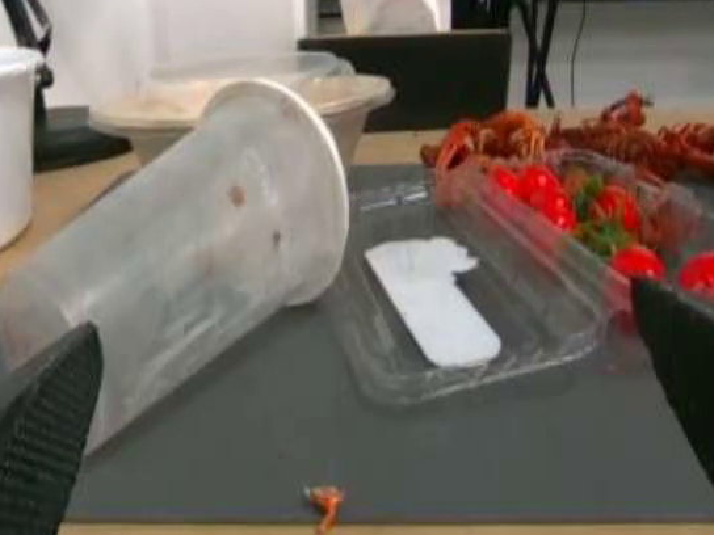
nearer item, the surface at <381, 464> vs the surface at <599, 317>: The surface at <381, 464>.
the surface at <164, 53> camera range: 74.2 centimeters.
depth order the surface at <519, 192> vs the surface at <127, 255> - farther: The surface at <519, 192>.
the surface at <8, 74> depth value: 37.0 centimeters.
camera-to-surface at <352, 131> distance: 43.1 centimeters.
